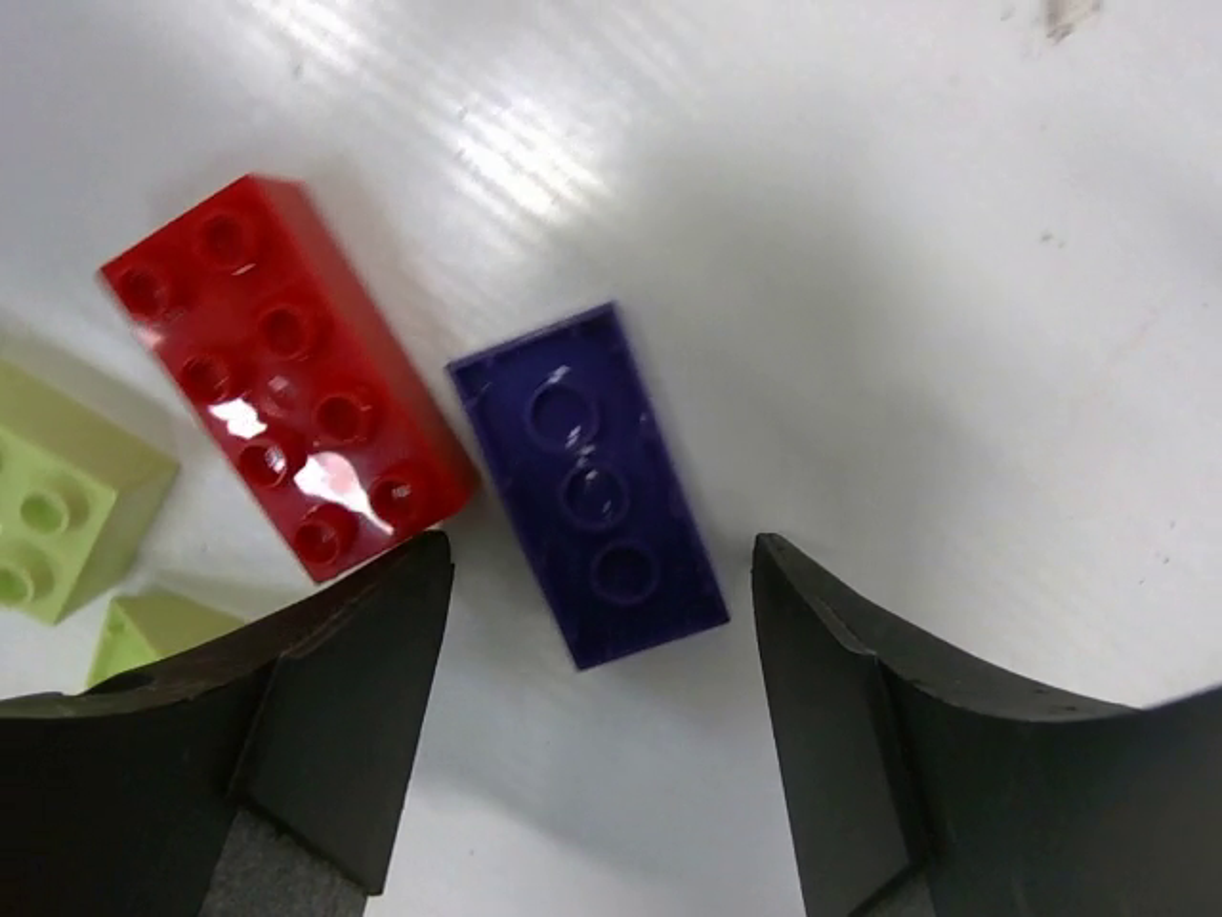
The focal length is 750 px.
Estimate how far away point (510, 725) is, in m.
0.161
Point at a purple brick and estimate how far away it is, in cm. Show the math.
Position in the image: (554, 400)
Opposite edges: (530, 334), (647, 647)
Size in pixels = √((647 - 530)² + (647 - 334)²) = 334 px
Actual size ≈ 6.2 cm
Distance = focal length · actual size / size in pixels = 750 · 6.2 / 334 = 13.9 cm
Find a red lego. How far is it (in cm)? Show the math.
Position in the image: (243, 295)
Opposite edges: (189, 212), (395, 543)
Size in pixels = √((395 - 189)² + (543 - 212)²) = 390 px
Actual size ≈ 6.1 cm
Distance = focal length · actual size / size in pixels = 750 · 6.1 / 390 = 11.7 cm
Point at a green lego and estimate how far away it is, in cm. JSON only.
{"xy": [83, 486], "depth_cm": 12.8}
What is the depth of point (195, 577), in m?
0.152
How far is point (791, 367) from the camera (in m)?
0.141
